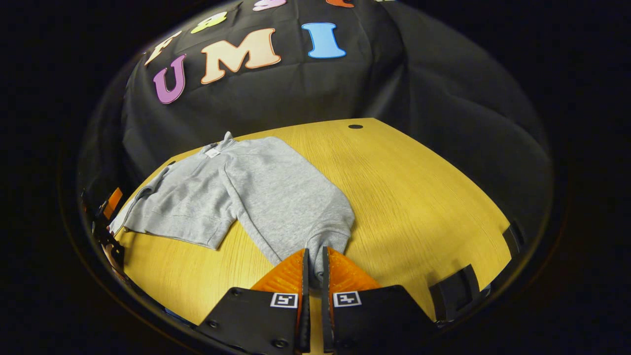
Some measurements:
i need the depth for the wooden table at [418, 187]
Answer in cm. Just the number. 23.4
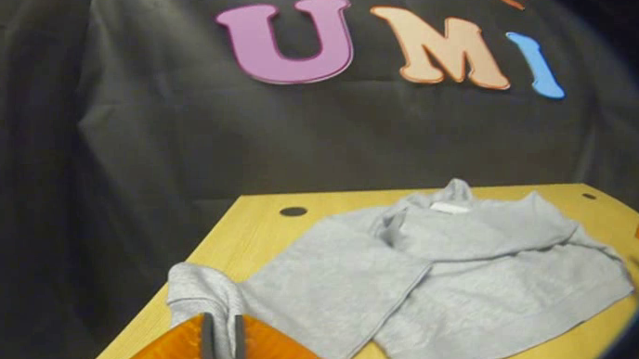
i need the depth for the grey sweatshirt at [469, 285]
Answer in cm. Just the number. 28.2
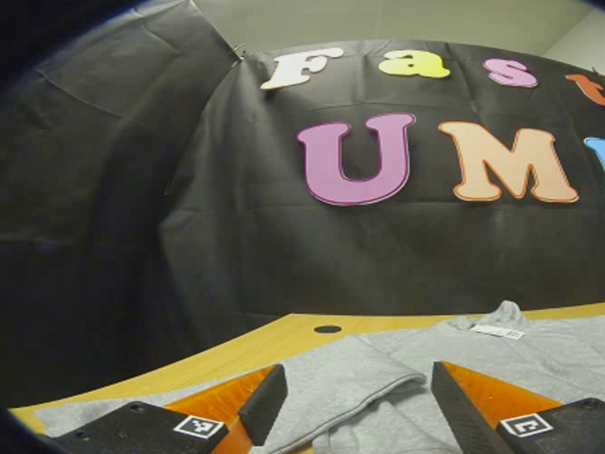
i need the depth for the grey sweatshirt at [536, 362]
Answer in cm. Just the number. 20.8
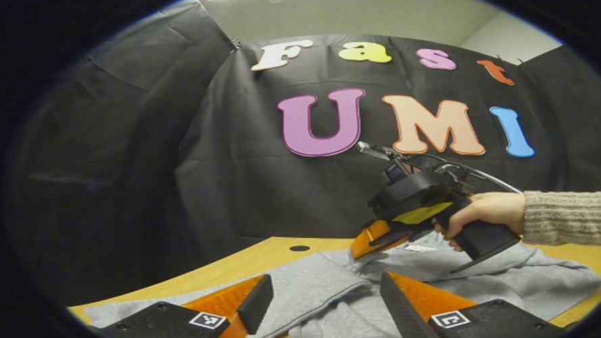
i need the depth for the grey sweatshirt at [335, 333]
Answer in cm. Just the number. 13.1
